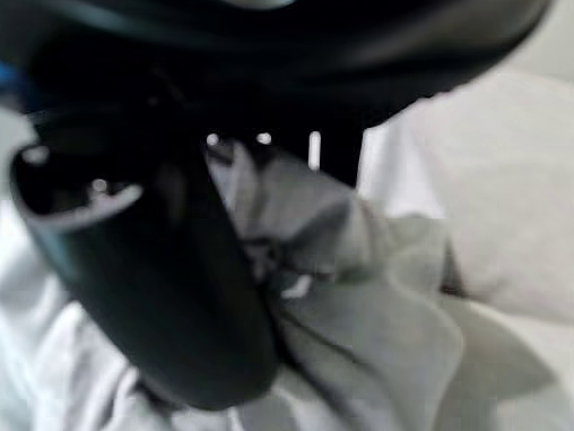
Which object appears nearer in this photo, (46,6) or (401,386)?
(46,6)

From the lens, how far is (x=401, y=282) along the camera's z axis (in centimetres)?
9.3

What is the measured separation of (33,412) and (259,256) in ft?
0.344

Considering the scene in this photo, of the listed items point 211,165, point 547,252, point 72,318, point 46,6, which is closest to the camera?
point 46,6

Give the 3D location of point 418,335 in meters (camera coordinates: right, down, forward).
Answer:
(0.032, 0.029, 0.085)

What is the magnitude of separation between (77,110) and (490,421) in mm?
128

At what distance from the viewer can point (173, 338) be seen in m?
0.058

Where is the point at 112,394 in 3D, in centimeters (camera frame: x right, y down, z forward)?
(-4.7, 4.8, 9.2)

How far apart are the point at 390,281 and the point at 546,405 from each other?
0.066 m

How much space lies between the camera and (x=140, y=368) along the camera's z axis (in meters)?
0.064

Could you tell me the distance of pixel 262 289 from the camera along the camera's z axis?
3.35 inches

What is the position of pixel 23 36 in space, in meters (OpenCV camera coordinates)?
(-0.036, -0.024, 0.045)

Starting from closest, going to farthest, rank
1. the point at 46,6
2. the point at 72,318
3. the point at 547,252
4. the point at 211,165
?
1. the point at 46,6
2. the point at 211,165
3. the point at 72,318
4. the point at 547,252

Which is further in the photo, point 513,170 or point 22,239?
point 513,170

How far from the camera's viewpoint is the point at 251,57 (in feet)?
0.156

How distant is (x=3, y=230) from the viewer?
112 mm

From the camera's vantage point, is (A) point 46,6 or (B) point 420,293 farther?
(B) point 420,293

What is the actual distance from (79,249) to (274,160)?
0.051 metres

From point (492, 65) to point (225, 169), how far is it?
5.9 centimetres

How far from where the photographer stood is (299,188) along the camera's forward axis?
0.083 m

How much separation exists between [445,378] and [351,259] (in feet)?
0.123

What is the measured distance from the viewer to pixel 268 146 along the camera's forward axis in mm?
88

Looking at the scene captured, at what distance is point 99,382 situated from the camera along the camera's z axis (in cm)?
9.5
